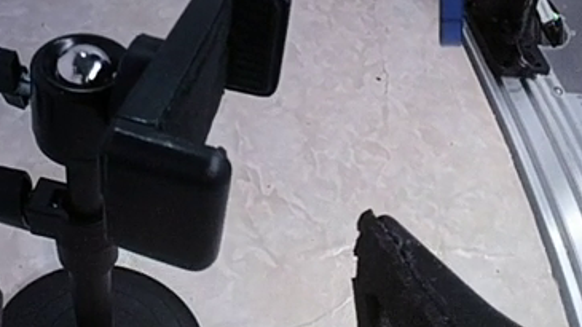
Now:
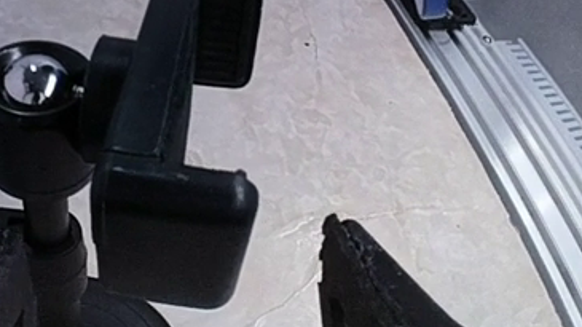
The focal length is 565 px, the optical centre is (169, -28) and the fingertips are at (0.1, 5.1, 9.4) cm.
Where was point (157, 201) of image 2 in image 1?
[147, 160]
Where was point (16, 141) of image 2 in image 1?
[61, 113]
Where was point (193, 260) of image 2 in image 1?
[177, 218]
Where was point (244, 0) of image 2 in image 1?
[270, 18]
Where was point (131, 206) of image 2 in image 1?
[126, 161]
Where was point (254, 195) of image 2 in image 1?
[227, 167]
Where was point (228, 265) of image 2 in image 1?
[208, 226]
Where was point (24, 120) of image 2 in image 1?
[67, 94]
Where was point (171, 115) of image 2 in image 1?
[176, 98]
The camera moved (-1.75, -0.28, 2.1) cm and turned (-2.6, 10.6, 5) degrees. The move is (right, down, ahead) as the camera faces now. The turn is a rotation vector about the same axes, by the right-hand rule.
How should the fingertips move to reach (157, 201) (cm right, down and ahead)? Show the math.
Match in image 1: (147, 160)
Lens distortion: large, but it has little effect on this depth
Without the rotation = (147, 160) rotated by (2.6, -10.6, -5) degrees = (57, 141)
Disparity in x = 57 − 157 = -100 px
Pixels from centre = 57 − 169 = -112 px
Depth = (focal length × move right − pixels from centre × move ahead) / disparity = (565 × (-1.75) − (-112) × 2.1) / (-100) = (-988.75 − (-235.2)) / (-100) = -753.55 / (-100) = 7.5 cm
Right of the camera = (x − centre x) × depth / focal length = (157 − 169) × 7.5 / 565 = -0.2 cm
Down from the camera = (y − centre y) × depth / focal length = (201 − (-28)) × 7.5 / 565 = 3.0 cm
From the fingertips = (right, down, depth) − fingertips = (-0.2, 3.0, 7.5) − (0.1, 5.1, 9.4) = (-0.3, -2.1, -1.9) cm
Is that point where the fingertips would close? no
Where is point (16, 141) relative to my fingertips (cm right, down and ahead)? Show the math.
Match in image 1: (61, 113)
Lens distortion: too large to triangulate
Estimated depth ≈ 11.2 cm
Right of the camera ≈ -3.2 cm
Down from the camera ≈ 3.5 cm
From the fingertips = (right, down, depth) − fingertips = (-3.2, 3.5, 11.2) − (0.1, 5.1, 9.4) = (-3.3, -1.6, 1.8) cm
Is that point where the fingertips would close? no
